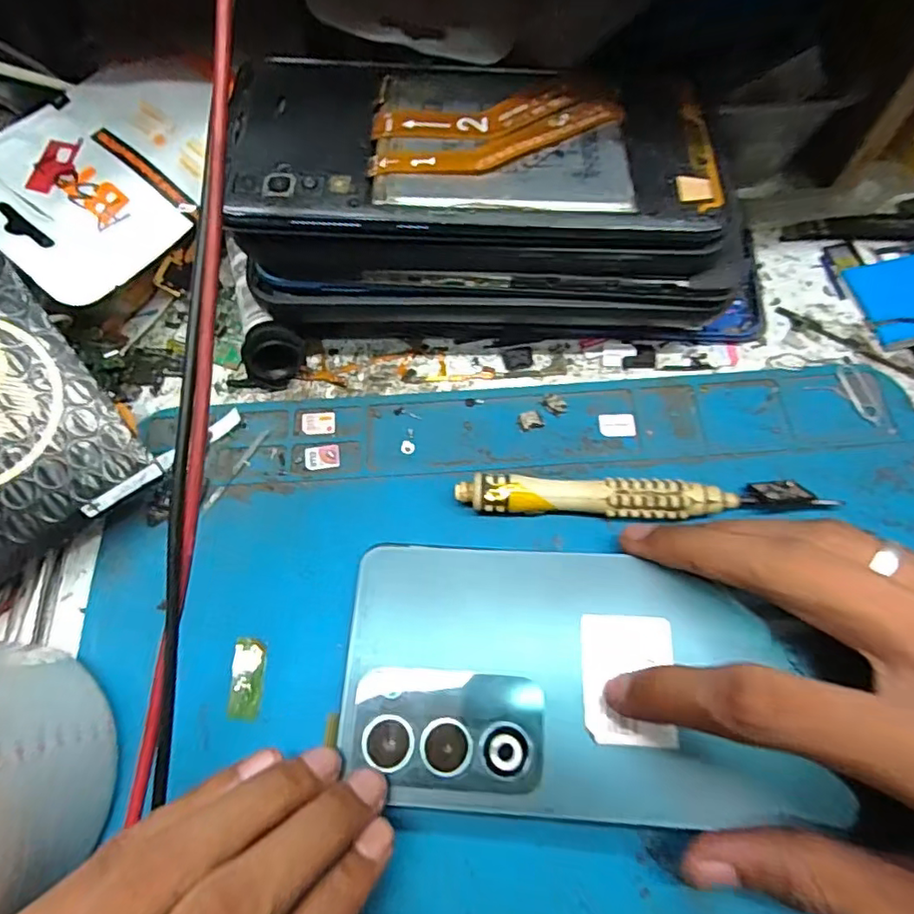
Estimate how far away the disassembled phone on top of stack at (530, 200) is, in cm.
18.4
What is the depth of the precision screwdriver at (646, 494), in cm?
19.5
